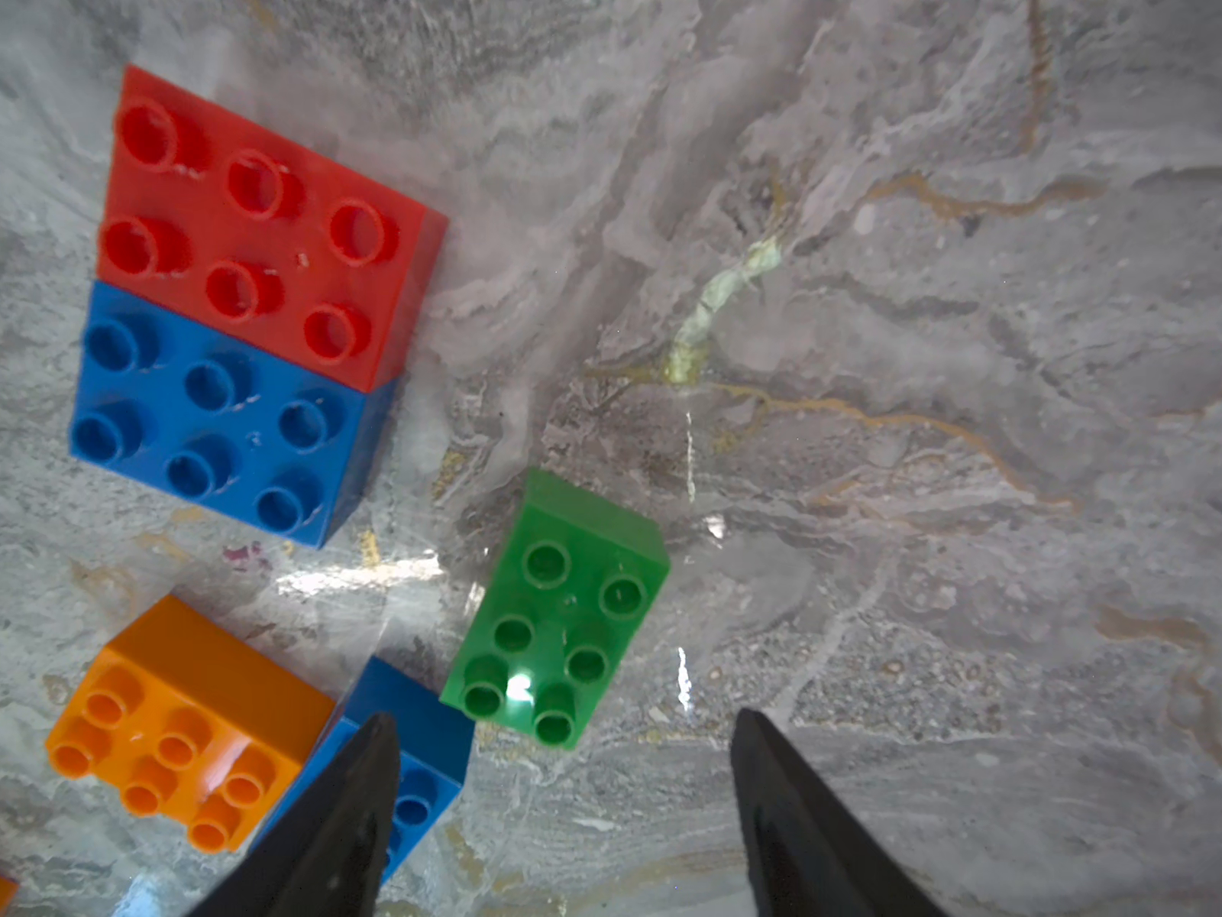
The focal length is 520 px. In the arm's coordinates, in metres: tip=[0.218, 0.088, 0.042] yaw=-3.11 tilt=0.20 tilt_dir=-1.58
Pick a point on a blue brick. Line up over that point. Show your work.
Blue brick: at (205, 418)
Where the gripper would land: (563, 699)
Offset right in the picture ≈ -0.065 m
Offset up in the picture ≈ 0.054 m
Picture right, in the arm's axes = (cos(yaw), sin(yaw)) = (cos(-3.11), sin(-3.11)) = (-1.000, -0.032)
Picture up, in the arm's axes = (-sin(yaw), cos(yaw)) = (0.032, -1.000)
Move = offset right × picture right + offset up × picture up = -0.065 × (-1.000, -0.032) + 0.054 × (0.032, -1.000) = (0.067, -0.052) m
Goal = tip + move = (0.218, 0.088) + (0.067, -0.052) = (0.285, 0.036) m
Length of the move = √(0.067² + (-0.052)²) = 0.085 m
Lined up to begin with (within 0.02 m)? 0.085 ≥ 0.02, so no
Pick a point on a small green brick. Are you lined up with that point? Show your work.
Small green brick: at (583, 568)
Where the gripper would land: (563, 699)
Offset right in the picture ≈ 0.004 m
Offset up in the picture ≈ 0.027 m
Picture right, in the arm's axes = (cos(yaw), sin(yaw)) = (cos(-3.11), sin(-3.11)) = (-1.000, -0.032)
Picture up, in the arm's axes = (-sin(yaw), cos(yaw)) = (0.032, -1.000)
Move = offset right × picture right + offset up × picture up = 0.004 × (-1.000, -0.032) + 0.027 × (0.032, -1.000) = (-0.003, -0.027) m
Goal = tip + move = (0.218, 0.088) + (-0.003, -0.027) = (0.215, 0.061) m
Length of the move = √((-0.003)² + (-0.027)²) = 0.027 m
Lined up (within 0.02 m)? 0.027 ≥ 0.02, so no
